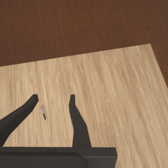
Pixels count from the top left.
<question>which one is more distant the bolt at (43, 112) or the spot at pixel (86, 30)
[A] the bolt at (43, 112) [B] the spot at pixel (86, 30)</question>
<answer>B</answer>
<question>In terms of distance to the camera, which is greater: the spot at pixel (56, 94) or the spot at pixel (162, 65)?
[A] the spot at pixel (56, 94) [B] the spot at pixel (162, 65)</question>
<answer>B</answer>
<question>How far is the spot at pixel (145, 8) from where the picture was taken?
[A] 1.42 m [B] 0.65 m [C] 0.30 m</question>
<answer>A</answer>
